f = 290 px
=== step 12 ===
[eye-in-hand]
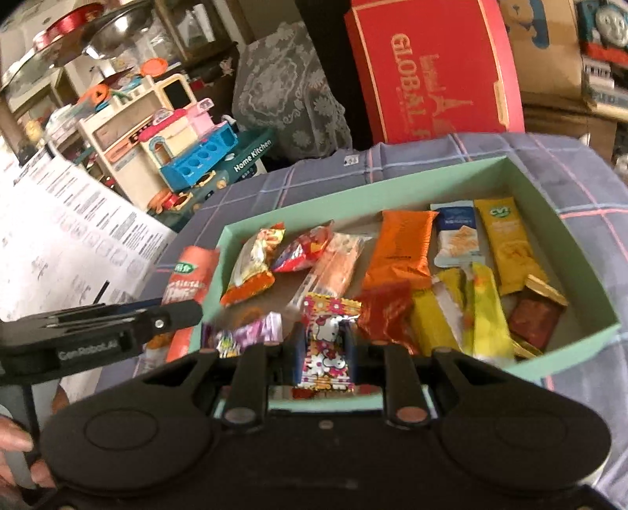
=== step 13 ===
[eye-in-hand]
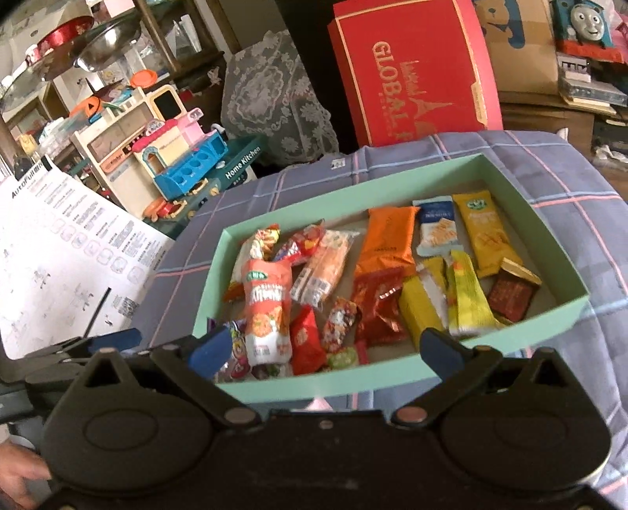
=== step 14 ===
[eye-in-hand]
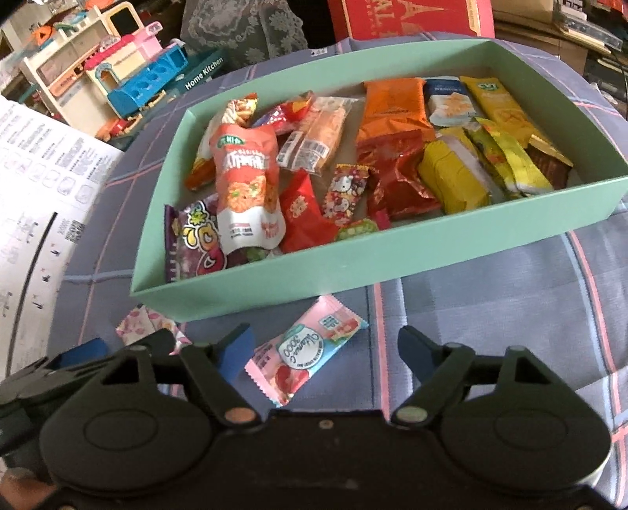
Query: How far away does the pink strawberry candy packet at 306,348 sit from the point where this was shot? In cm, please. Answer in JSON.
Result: {"answer_cm": 16.8}
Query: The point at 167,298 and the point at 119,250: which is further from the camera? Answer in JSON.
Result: {"answer": "point at 119,250"}
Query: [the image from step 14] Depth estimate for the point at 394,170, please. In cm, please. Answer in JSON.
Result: {"answer_cm": 19.5}
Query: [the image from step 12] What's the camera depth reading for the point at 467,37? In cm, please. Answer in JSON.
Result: {"answer_cm": 40.2}
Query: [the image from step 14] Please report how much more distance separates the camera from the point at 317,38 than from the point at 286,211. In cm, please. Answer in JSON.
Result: {"answer_cm": 48.8}
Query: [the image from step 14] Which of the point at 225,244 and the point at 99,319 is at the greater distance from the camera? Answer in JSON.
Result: {"answer": "point at 99,319"}
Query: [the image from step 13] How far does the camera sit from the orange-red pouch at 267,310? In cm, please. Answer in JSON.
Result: {"answer_cm": 29.4}
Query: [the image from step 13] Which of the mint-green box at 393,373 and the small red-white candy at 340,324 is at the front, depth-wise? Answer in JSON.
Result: {"answer": "mint-green box"}
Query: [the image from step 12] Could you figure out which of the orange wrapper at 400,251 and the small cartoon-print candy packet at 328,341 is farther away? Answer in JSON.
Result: {"answer": "orange wrapper"}
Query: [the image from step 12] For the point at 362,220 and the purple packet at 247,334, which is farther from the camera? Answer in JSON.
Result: {"answer": "point at 362,220"}
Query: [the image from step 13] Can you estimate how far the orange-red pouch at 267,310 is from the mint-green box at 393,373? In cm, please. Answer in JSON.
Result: {"answer_cm": 14.3}
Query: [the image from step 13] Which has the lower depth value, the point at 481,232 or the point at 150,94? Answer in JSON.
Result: {"answer": "point at 481,232"}
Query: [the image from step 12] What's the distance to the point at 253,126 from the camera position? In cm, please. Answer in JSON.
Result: {"answer_cm": 107.0}
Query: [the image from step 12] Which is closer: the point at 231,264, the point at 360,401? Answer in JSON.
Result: {"answer": "point at 360,401"}
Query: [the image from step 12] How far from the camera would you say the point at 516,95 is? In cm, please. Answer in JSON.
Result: {"answer_cm": 43.3}
